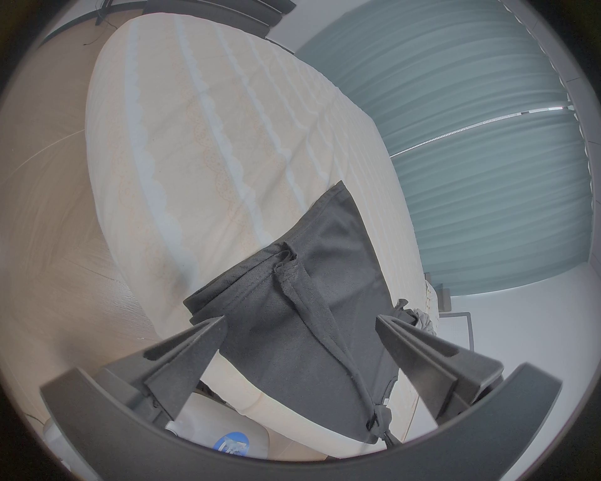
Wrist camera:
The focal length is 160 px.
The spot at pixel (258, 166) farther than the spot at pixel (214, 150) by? 35 mm
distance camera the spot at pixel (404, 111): 1029 mm
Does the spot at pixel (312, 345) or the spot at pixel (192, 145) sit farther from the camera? the spot at pixel (312, 345)
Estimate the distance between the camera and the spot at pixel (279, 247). 157 mm
